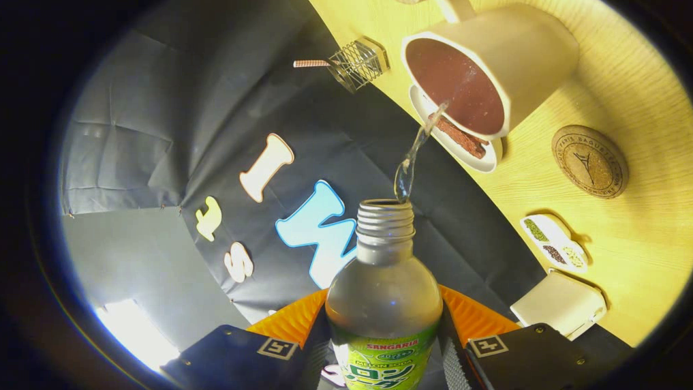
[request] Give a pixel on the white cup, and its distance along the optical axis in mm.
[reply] column 507, row 61, 47 millimetres
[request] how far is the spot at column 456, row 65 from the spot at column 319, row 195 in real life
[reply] 639 millimetres
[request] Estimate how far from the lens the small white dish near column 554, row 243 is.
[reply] 217 millimetres
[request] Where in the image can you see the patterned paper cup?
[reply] This image doesn't seem to have a patterned paper cup in it.
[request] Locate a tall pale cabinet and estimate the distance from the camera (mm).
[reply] I don't see any tall pale cabinet in this image.
